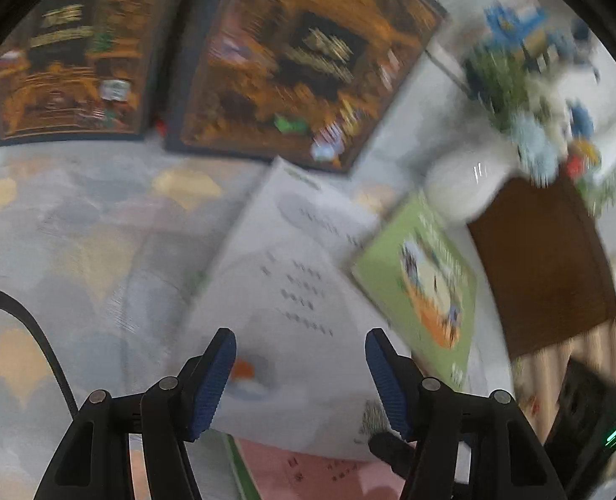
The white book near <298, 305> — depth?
It's 166 mm away.
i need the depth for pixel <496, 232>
Depth: 368 mm.
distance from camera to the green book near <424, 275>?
Around 253 mm.
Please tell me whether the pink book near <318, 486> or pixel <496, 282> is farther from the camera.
Pixel <496, 282> is the farther one.
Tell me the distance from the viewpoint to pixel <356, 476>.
Pixel <356, 476> sits about 122 mm away.
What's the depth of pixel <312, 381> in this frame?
Looks like 146 mm.
